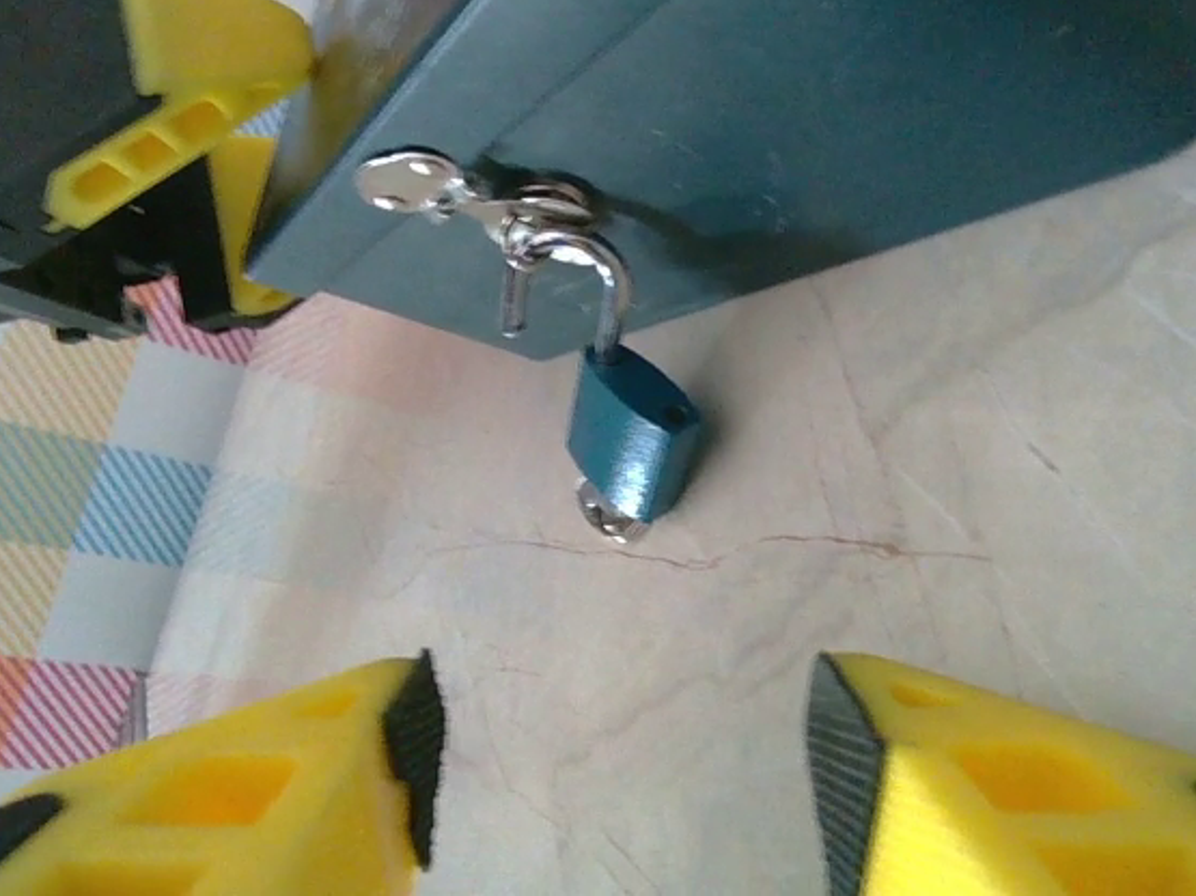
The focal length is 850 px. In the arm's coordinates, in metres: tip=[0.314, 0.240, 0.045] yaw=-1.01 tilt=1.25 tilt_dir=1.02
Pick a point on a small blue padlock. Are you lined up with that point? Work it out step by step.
Small blue padlock: at (634, 440)
Going straight down, the gripper lands at: (850, 734)
Error right in the picture: about -0.023 m
Error up in the picture: about 0.048 m
Picture right, in the arm's axes = (cos(yaw), sin(yaw)) = (cos(-1.01), sin(-1.01)) = (0.532, -0.847)
Picture up, in the arm's axes = (-sin(yaw), cos(yaw)) = (0.847, 0.532)
Move = error right * picture right + error up * picture up = -0.023 * (0.532, -0.847) + 0.048 * (0.847, 0.532) = (0.028, 0.045) m
Target = tip + move = (0.314, 0.240) + (0.028, 0.045) = (0.342, 0.285) m
Distance to move = sqrt(0.028^2 + 0.045^2) = 0.053 m
Lined up (within 0.02 m)? 0.053 >= 0.02, so no
